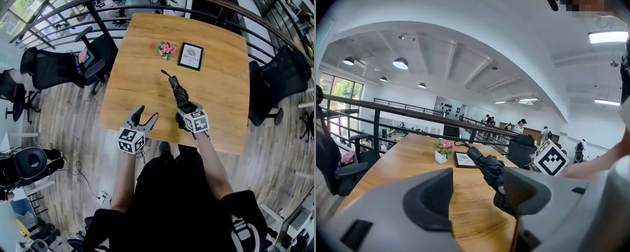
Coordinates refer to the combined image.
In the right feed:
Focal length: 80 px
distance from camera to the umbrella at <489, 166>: 0.24 m.
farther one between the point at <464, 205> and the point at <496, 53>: The point at <496, 53>.
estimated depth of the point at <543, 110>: 3.99 m.
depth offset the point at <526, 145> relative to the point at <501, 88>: -3.43 m.
